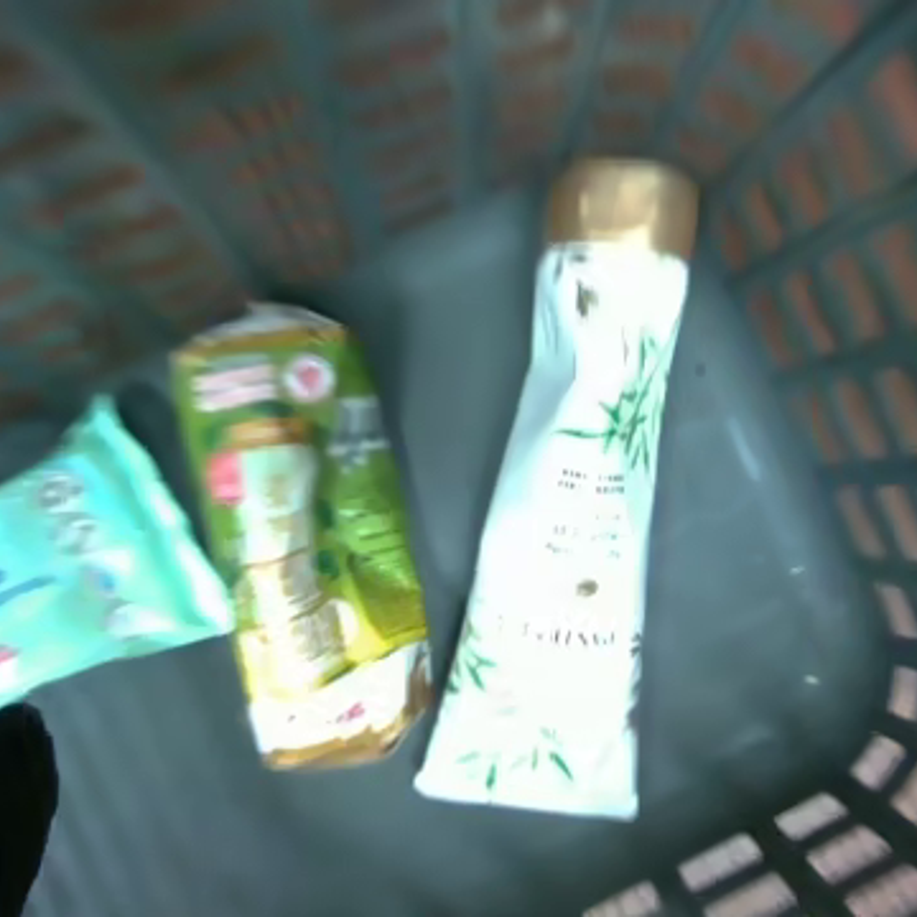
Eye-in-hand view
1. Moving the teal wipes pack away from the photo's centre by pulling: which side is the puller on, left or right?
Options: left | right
left
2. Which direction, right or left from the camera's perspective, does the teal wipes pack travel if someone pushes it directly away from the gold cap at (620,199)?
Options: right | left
left
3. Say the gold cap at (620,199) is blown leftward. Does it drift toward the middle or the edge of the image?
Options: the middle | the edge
the middle
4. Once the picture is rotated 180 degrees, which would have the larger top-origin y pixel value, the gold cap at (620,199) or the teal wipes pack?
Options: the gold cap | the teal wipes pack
the gold cap
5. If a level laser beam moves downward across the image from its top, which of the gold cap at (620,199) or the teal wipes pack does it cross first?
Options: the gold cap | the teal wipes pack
the gold cap
